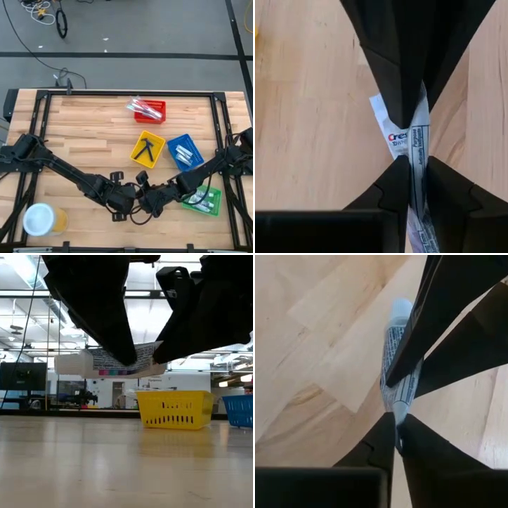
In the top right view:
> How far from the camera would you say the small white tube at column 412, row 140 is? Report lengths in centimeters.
Close to 9.5 cm.
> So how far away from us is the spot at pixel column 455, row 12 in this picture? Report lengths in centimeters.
Depth: 7.6 cm.
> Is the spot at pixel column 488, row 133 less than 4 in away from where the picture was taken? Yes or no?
No.
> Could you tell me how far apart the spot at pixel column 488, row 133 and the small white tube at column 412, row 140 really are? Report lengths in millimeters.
Roughly 107 mm in a straight line.
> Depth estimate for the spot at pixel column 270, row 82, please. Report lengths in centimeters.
19.8 cm.
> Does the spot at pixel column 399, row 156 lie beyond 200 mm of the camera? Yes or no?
No.
